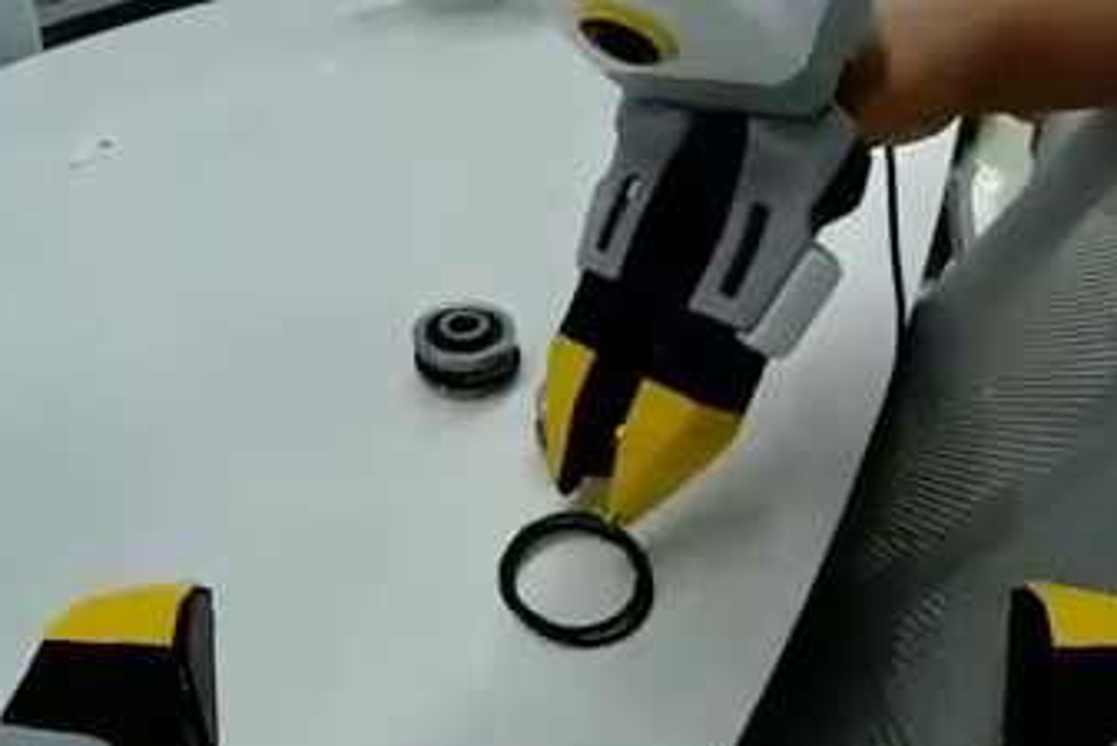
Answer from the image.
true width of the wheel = 42mm
